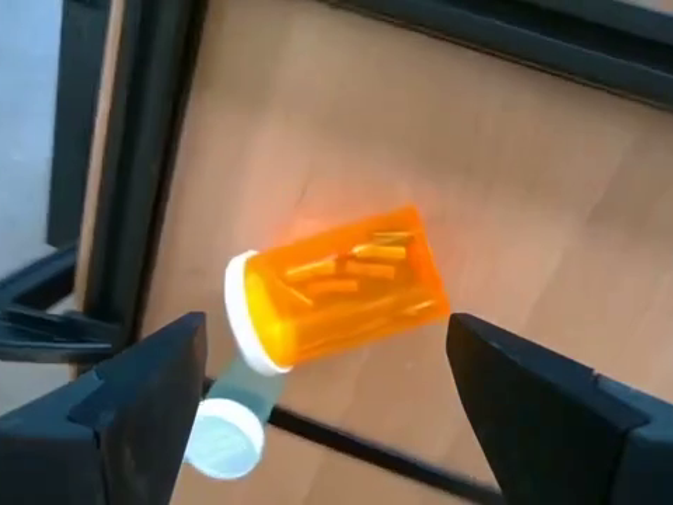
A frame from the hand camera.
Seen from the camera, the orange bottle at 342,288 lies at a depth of 0.174 m.
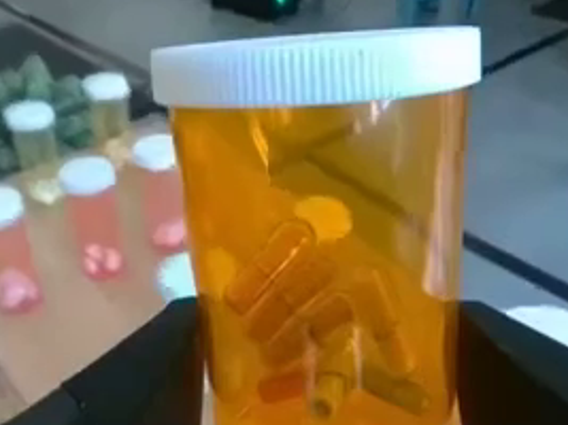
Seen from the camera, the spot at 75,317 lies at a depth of 0.337 m.
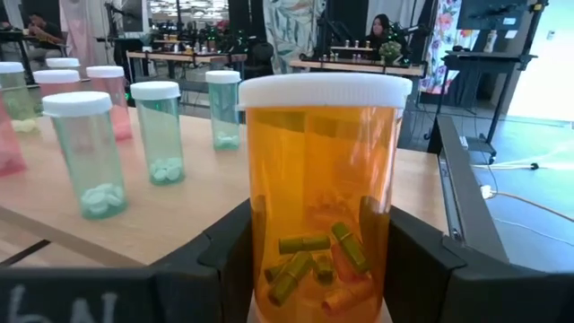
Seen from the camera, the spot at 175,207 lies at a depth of 0.166 m.
